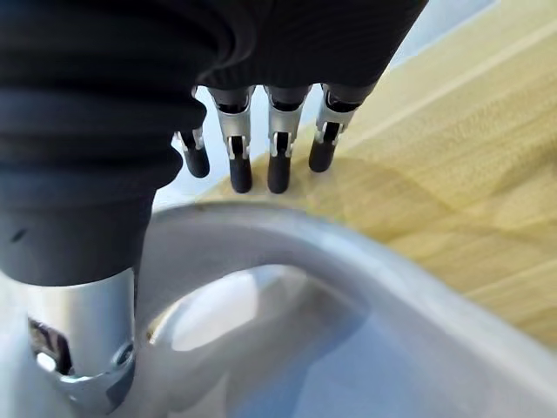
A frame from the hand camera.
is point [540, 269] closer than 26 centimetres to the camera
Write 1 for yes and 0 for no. 1
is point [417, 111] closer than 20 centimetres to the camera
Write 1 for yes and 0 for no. 1
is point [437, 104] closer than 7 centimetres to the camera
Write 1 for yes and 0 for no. 0
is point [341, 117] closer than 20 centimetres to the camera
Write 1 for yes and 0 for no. 1
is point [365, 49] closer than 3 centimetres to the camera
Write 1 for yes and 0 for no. 0
